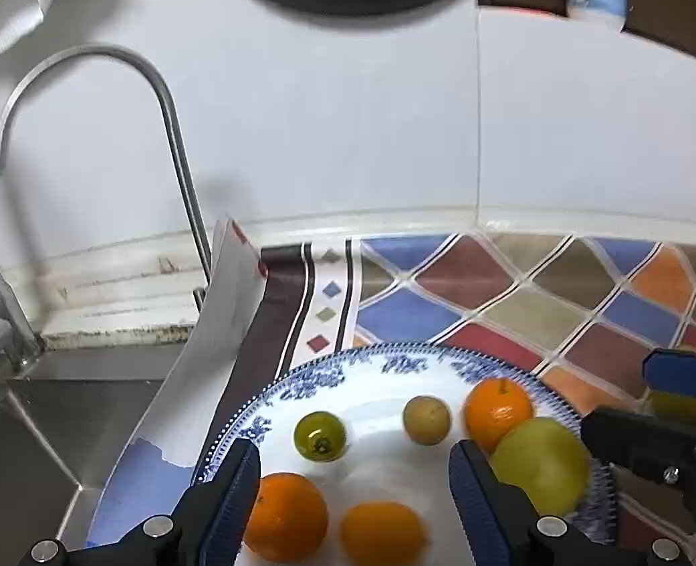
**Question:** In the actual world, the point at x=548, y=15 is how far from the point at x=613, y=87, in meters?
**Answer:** 0.088m

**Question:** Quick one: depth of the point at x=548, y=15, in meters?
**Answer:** 0.268m

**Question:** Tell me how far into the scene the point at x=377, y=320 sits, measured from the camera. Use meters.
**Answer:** 0.322m

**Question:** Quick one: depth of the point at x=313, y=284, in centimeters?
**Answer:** 37.3cm

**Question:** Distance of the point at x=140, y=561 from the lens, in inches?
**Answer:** 2.2in

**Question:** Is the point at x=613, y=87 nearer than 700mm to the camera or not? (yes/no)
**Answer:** yes

